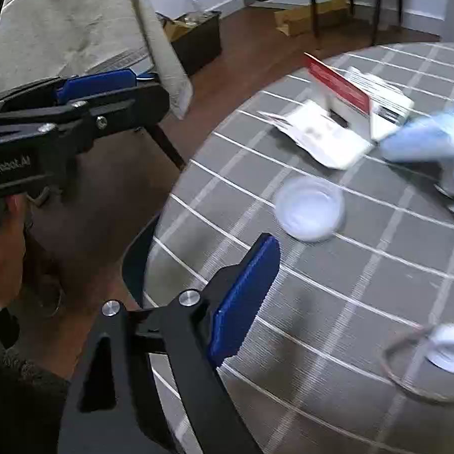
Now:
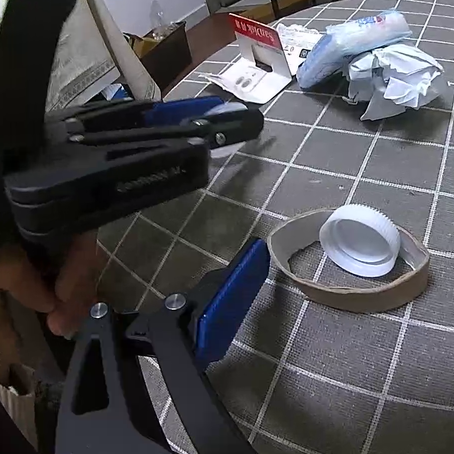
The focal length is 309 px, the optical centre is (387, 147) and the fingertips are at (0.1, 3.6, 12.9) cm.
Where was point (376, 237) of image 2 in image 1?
out of view
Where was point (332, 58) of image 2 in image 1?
[439, 152]
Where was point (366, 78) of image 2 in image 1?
out of view
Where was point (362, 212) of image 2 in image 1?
out of view
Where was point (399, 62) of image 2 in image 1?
out of view
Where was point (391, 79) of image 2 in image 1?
out of view
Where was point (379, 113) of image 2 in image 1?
out of view
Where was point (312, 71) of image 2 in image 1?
[410, 154]
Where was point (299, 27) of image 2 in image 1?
[376, 79]
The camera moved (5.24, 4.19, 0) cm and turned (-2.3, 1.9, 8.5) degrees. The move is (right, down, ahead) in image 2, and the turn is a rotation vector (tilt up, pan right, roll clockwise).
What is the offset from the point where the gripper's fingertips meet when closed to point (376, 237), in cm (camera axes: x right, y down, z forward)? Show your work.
Match in image 1: out of view, so can't triangulate
Estimated depth ≈ 11.1 cm
Right of the camera = (x − centre x) × depth / focal length = (376 − 387) × 11.1 / 309 = -0.4 cm
Down from the camera = (y − centre y) × depth / focal length = (237 − 147) × 11.1 / 309 = 3.2 cm
Offset = (right, down, depth) − fingertips = (-0.4, 3.2, 11.1) − (0.1, 3.6, 12.9) = (-0.5, -0.4, -1.8) cm
If I closed now, would that point be between the fingertips? yes
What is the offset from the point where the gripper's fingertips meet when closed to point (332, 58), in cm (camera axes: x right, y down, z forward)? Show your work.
Match in image 1: (439, 152)
Lens distortion: small
Corrected for the turn = (439, 152) rotated by (2.3, -1.9, -8.5) degrees = (428, 133)
Parallax in x = 428 − 332 = 96 px
Pixels from centre = 428 − 387 = 41 px
Depth = (focal length × move right − pixels from centre × move ahead) / parallax = (309 × 5.24 − 41 × 0) / 96 = (1619.16 − 0) / 96 = 1619.16 / 96 = 16.9 cm
Right of the camera ≈ -3.2 cm
Down from the camera ≈ -5.1 cm
Offset = (right, down, depth) − fingertips = (-3.2, -5.1, 16.9) − (0.1, 3.6, 12.9) = (-3.3, -8.7, 4.0) cm
If I closed now, would that point be between the fingertips? no
